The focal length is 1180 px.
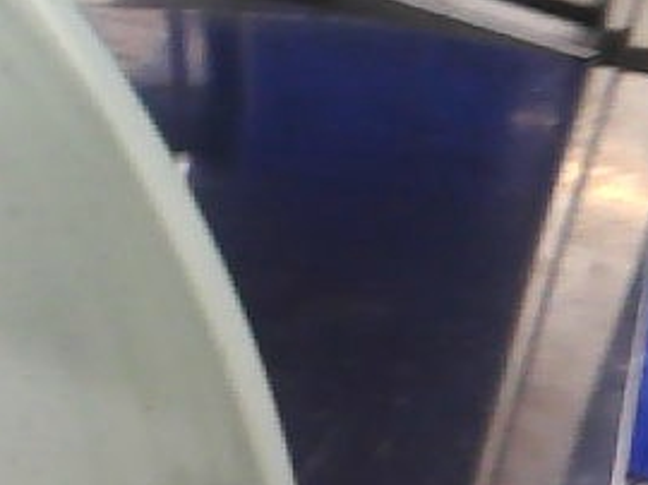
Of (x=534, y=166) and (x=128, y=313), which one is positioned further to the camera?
(x=534, y=166)

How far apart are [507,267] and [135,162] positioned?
0.47m

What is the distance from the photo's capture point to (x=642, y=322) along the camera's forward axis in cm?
53.6

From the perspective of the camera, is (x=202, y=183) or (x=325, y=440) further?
(x=202, y=183)

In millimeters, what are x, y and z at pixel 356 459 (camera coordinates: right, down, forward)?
(13, 90, 488)

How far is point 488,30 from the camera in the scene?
724mm

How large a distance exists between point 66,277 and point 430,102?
1.812 feet

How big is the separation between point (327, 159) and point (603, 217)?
144mm

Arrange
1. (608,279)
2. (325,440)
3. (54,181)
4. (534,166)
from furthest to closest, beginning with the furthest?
(534,166)
(608,279)
(325,440)
(54,181)

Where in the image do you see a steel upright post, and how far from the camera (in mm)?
[613, 226], 600 mm

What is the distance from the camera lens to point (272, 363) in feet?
1.69

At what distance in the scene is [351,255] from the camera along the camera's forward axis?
572 mm

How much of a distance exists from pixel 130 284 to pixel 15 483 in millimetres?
33

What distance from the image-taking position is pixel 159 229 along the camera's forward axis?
11.4 cm

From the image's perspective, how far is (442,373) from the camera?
522 mm

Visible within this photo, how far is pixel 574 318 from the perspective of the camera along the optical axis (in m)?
0.55

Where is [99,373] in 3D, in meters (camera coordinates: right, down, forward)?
(-0.025, 0.015, 0.131)

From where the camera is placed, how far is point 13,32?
115mm
